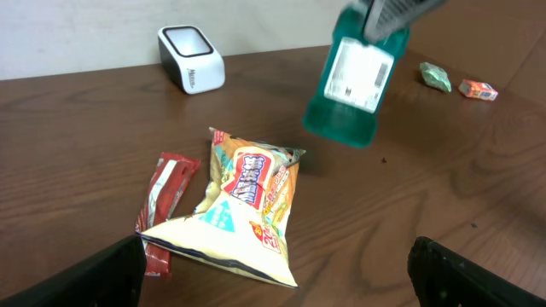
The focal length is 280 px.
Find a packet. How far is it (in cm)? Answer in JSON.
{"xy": [230, 235], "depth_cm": 23.1}
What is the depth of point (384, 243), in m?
0.323
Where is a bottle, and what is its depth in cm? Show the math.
Location: (344, 106)
Endpoints: (326, 63), (386, 85)
Span in pixels = √((386 − 326)² + (85 − 63)²) = 64 px
True span ≈ 6.3 cm
Distance from the camera = focal length × true span ÷ span in pixels = 280 × 6.3 ÷ 64 = 27.6 cm
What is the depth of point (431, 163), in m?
0.461
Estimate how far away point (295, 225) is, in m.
0.324
